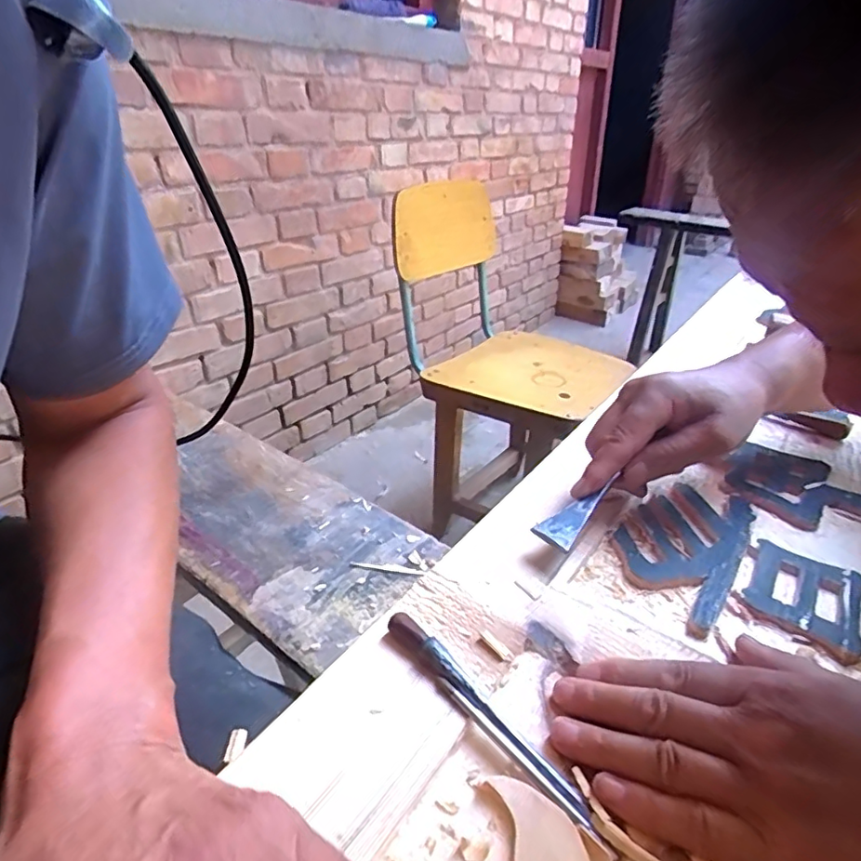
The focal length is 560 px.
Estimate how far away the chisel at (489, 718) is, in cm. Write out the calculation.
Edge pixels: (390, 617), (597, 834)
Real size: about 15.2 cm
Size in the image = sqrt((597 - 390)^2 + (834 - 617)^2) = 300 px
Distance = focal length * real size / size in the image = 560 * 15.2 / 300 = 28.4 cm
